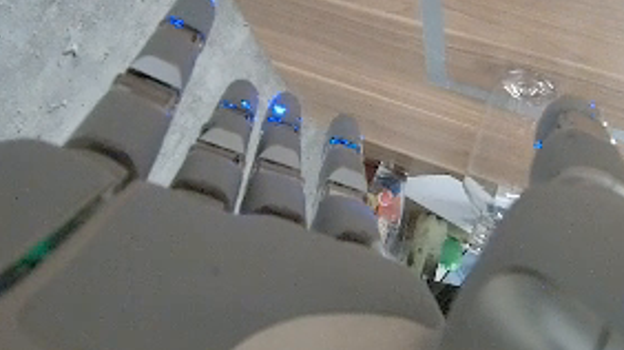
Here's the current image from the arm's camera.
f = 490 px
Is point (x=302, y=43) further away from the camera than point (x=611, y=34)?

Yes

Is point (x=7, y=3) further away from the camera than point (x=377, y=131)?

No

Is point (x=120, y=65) further away from the camera than point (x=379, y=111)?

No

